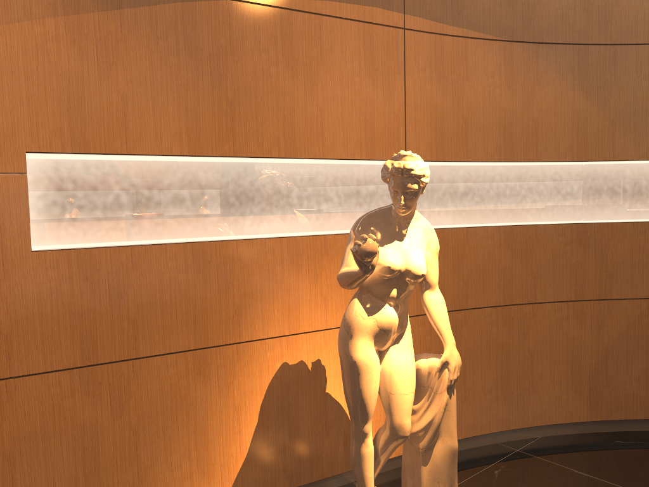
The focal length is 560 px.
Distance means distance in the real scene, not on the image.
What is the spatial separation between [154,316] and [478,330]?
6.64ft

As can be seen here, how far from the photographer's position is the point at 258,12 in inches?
108

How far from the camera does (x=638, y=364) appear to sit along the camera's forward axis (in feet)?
12.5

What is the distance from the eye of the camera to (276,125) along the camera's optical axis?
2837 mm

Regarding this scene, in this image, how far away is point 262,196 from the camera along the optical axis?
2.82 metres

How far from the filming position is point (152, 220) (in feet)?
8.39

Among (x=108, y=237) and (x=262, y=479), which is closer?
(x=108, y=237)

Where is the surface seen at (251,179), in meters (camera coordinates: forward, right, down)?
(2.79, -0.36, -0.32)

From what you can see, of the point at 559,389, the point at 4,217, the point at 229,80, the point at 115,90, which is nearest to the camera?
the point at 4,217

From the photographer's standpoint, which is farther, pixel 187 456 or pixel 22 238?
pixel 187 456

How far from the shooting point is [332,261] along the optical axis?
9.99 ft

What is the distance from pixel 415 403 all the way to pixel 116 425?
1368 millimetres

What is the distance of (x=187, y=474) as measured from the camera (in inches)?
106

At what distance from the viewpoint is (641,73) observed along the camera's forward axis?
12.0ft

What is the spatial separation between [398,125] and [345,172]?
0.45 metres

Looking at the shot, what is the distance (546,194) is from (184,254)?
7.74 ft

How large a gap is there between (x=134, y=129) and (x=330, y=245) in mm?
1154

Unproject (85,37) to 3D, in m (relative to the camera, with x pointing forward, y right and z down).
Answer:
(2.37, -1.01, -0.87)

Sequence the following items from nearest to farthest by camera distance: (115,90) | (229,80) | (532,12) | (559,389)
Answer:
(115,90)
(229,80)
(532,12)
(559,389)

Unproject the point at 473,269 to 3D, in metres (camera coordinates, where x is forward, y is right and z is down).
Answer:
(3.52, 0.94, 0.16)

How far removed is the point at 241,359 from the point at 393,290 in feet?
2.88

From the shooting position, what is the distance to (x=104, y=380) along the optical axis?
249 centimetres

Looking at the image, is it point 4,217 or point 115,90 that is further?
point 115,90
